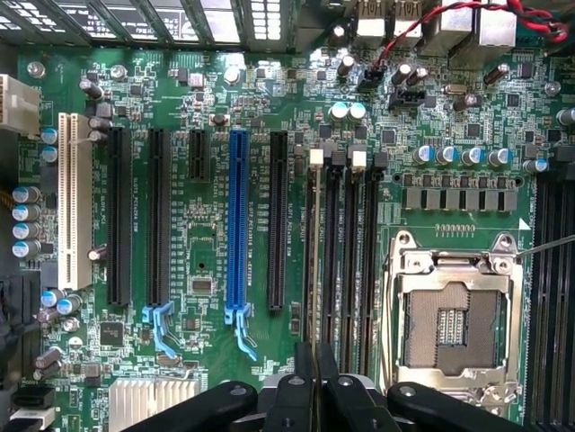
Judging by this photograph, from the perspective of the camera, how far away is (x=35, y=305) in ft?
0.601

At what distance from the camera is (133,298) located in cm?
18.9

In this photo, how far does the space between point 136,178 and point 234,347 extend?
0.105 meters

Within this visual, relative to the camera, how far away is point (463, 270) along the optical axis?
0.188 metres

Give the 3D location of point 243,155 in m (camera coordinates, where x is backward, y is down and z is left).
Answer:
(-0.179, -0.033, 0.022)

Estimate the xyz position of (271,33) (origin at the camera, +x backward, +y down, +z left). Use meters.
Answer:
(-0.167, -0.088, 0.007)

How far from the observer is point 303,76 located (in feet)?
0.616

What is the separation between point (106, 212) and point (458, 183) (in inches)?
7.46

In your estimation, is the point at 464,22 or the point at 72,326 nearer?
the point at 464,22

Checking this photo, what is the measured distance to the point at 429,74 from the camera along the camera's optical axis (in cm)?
18.9

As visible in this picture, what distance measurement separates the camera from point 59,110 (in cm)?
18.4

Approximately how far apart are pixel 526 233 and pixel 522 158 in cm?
4.1

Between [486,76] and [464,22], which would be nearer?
[464,22]

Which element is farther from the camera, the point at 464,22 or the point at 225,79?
the point at 225,79

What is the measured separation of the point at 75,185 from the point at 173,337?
9.3 cm

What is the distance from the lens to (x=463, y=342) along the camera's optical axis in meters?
0.193

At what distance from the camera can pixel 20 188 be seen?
0.580ft

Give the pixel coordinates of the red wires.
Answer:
(531, 15)
